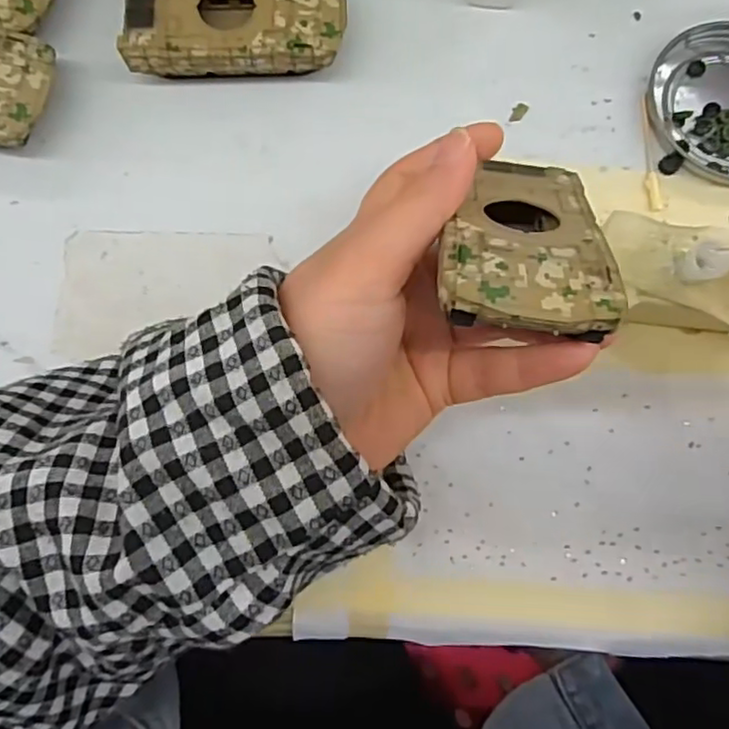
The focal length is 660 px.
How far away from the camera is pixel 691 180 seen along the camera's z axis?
289mm

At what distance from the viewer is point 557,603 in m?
0.26

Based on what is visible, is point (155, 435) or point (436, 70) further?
point (436, 70)

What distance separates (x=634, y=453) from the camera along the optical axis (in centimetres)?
27.1

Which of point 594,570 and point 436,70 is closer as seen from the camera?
point 594,570

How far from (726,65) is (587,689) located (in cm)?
38.9

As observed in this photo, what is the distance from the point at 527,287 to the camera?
17.5 cm

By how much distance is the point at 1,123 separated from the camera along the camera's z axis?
273 millimetres

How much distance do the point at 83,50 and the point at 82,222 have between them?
0.09m

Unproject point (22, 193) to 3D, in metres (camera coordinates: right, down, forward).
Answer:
(-0.153, -0.077, 0.292)

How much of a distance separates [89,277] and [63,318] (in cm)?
2.0

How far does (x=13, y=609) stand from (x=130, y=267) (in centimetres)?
14.4

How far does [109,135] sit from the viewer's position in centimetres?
29.6

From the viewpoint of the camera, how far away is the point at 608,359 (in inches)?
10.88

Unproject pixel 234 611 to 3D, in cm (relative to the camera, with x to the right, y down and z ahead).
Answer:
(-3.4, 6.3, 17.9)

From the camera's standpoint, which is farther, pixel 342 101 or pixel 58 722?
pixel 342 101

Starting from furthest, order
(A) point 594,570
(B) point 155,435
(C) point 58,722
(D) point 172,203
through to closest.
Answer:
(D) point 172,203 > (A) point 594,570 > (C) point 58,722 > (B) point 155,435

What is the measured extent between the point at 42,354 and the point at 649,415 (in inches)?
10.09

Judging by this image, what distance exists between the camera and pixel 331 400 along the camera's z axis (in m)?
0.19

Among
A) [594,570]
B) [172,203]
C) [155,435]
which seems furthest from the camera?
[172,203]

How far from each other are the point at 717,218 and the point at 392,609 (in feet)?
0.72

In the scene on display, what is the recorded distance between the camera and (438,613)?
0.27 meters

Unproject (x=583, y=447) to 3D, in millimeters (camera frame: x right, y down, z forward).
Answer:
(89, 33, 272)
